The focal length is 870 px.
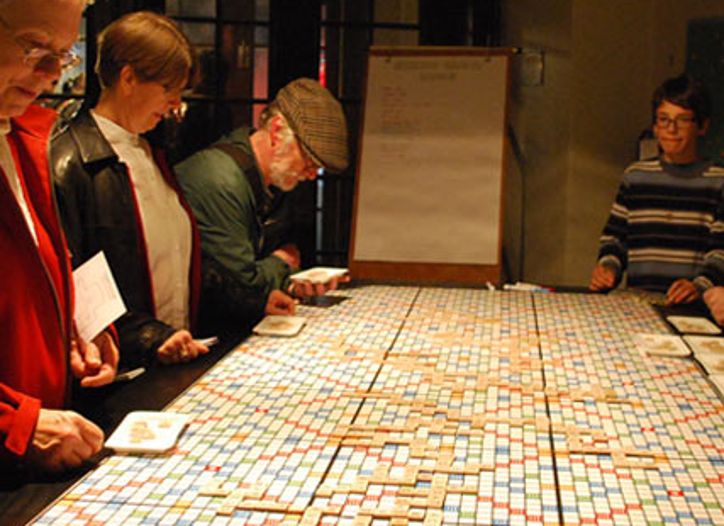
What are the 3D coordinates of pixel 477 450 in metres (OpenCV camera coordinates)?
(0.21, 0.34, 1.57)

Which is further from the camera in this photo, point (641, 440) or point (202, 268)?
point (202, 268)

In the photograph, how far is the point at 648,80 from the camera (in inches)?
174

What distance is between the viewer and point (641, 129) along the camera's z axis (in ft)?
14.5

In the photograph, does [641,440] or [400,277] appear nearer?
[641,440]

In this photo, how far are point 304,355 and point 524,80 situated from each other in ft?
9.90

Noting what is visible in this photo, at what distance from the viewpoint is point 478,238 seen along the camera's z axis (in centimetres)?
409

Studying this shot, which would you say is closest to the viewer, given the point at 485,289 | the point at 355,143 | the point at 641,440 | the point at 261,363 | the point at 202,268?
the point at 641,440

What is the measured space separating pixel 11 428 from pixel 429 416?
75 centimetres

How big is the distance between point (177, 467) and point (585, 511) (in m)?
0.67

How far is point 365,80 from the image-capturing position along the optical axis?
14.6 ft

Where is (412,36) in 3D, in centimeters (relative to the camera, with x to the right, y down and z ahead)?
(30, -134, 505)

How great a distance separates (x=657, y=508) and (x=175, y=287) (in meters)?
1.51

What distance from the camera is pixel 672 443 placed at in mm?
1587

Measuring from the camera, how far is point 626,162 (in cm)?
446

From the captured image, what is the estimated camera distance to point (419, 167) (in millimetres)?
4255

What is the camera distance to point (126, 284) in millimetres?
2280

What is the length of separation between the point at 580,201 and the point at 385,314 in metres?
2.17

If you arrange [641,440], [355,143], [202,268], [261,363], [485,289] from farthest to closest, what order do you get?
1. [355,143]
2. [485,289]
3. [202,268]
4. [261,363]
5. [641,440]

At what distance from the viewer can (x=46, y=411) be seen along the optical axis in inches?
58.3

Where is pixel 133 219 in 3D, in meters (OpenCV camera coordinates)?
(-0.58, -0.11, 2.27)

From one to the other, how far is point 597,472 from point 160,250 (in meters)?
1.37

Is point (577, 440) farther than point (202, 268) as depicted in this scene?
No
